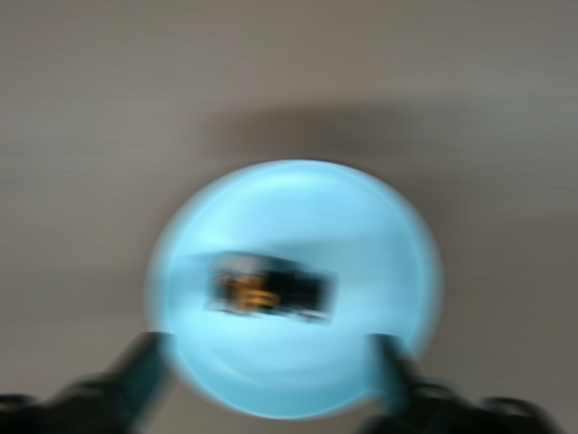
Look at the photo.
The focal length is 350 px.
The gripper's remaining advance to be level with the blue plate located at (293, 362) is 0.090 m.
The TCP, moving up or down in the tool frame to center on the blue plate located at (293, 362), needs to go 0.050 m down.
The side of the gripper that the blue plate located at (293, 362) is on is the right.
